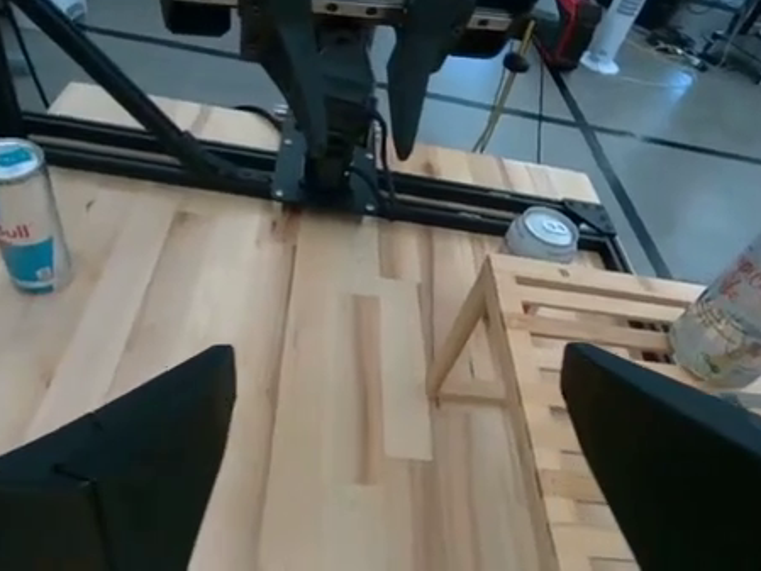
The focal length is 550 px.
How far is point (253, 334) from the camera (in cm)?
51.8
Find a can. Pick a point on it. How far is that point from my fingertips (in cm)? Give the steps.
Where the fingertips would meet: pixel (404, 362), depth ≈ 10.9 cm
Can: pixel (9, 171), depth ≈ 41.4 cm
Ahead = object depth − fingertip depth = 41.4 − 10.9 = 30.5 cm
Right of the fingertips ≈ -27.3 cm
Down from the fingertips ≈ -9.3 cm
Straight-line distance = √(ahead² + right² + down²) = √(30.5² + (-27.3)² + (-9.3)²) = 42.0 cm
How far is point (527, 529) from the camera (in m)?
0.44
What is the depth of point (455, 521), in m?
0.43
